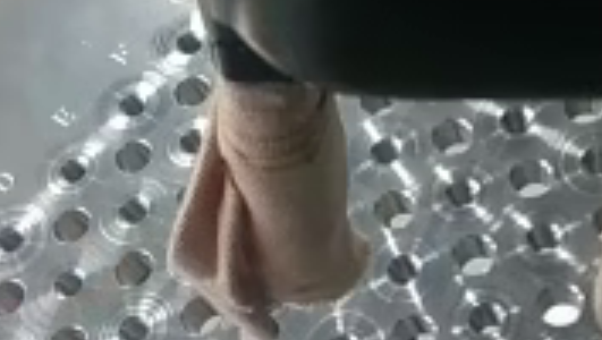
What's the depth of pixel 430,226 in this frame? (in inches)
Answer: 8.1 in
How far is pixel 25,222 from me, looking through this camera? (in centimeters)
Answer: 23.8 cm
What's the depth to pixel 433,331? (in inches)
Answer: 7.7 in
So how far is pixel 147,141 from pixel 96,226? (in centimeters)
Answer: 2.2 cm
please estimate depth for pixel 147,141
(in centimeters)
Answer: 23.9 cm
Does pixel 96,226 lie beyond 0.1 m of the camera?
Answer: yes
